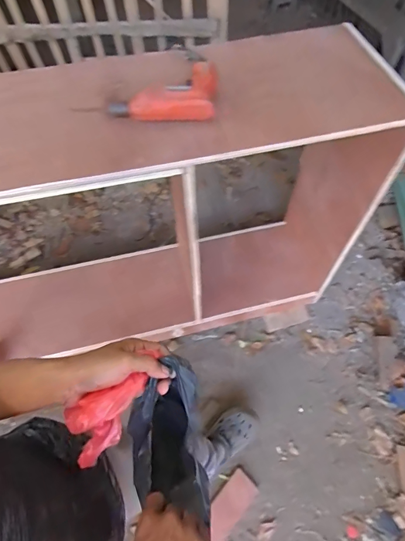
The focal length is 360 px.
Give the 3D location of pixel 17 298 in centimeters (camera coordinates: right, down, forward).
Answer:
(-82.4, 11.7, 163.2)

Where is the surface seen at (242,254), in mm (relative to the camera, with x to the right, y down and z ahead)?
(178, -76, 1586)

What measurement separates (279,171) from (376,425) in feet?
4.254

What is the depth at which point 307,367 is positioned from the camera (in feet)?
5.101

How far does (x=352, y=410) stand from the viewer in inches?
57.59

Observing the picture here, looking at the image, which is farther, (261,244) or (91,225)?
(91,225)

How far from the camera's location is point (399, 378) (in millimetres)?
1516

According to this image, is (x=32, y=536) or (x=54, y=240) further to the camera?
(x=54, y=240)

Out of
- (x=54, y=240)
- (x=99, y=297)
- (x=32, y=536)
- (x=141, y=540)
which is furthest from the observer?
(x=54, y=240)

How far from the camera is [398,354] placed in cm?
158.4

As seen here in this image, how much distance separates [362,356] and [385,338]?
130 millimetres

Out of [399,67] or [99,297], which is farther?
[399,67]

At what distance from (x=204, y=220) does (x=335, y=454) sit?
1.200m

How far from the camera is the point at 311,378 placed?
1534mm

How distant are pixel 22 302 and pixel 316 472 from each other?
1379mm

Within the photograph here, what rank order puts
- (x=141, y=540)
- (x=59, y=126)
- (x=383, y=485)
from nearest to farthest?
1. (x=141, y=540)
2. (x=59, y=126)
3. (x=383, y=485)

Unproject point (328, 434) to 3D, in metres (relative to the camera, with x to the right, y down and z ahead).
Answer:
(0.478, 0.612, 1.421)

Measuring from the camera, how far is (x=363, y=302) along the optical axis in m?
1.702

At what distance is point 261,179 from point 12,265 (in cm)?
138.7

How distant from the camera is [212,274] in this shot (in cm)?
155.8

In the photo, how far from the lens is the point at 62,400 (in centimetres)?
43.4

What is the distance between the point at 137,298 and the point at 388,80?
52.00 inches

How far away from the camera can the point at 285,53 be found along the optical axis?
0.833 metres
